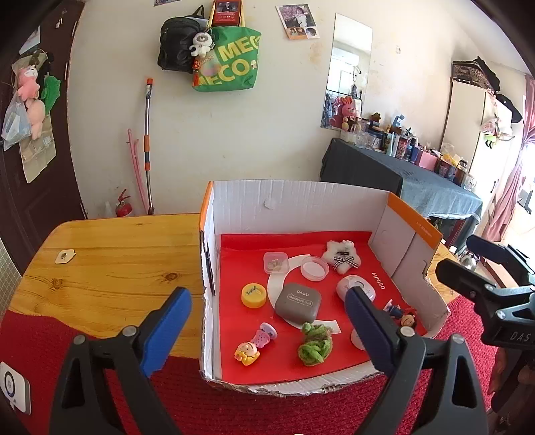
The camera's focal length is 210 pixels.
A speaker who always confuses left and right asks for 'the left one' of the yellow lid and the white plush star in this picture. Which do they actually want, the white plush star or the yellow lid?
the white plush star
If the white plush star tows the yellow lid behind it, which way is the pair heading in the image, right or left?
right
